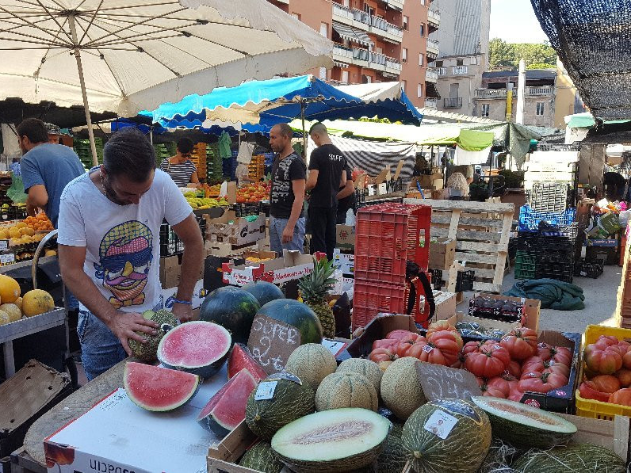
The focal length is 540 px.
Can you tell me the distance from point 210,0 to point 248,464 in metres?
2.37

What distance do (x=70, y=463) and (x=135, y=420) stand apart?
27cm

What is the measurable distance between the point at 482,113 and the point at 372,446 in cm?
7049

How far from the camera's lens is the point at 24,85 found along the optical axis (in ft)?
20.0

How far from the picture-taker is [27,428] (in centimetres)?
288

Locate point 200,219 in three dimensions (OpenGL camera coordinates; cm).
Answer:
(-144, 22, -668)

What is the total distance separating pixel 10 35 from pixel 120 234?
3.70 metres

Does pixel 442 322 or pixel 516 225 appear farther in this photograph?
pixel 516 225

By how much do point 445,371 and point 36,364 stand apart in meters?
2.46

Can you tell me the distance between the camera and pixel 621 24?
9.06ft

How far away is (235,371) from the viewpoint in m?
2.28

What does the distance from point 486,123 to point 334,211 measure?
1252 cm

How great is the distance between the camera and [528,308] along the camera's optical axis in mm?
4492

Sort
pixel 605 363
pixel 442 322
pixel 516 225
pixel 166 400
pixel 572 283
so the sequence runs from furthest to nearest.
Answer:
pixel 516 225
pixel 572 283
pixel 442 322
pixel 605 363
pixel 166 400

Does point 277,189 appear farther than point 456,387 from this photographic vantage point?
Yes

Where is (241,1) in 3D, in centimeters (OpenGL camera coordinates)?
(-45, 141, -323)

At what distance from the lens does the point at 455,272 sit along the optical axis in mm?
7209

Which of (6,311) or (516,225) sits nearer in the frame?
(6,311)

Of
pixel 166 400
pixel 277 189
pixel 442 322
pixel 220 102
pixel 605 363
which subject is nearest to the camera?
pixel 166 400

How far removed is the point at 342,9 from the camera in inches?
1676

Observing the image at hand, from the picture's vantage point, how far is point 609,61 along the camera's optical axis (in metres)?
3.70

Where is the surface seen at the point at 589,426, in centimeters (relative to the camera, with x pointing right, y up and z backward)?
(92, -64, -190)

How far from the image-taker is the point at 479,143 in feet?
46.4
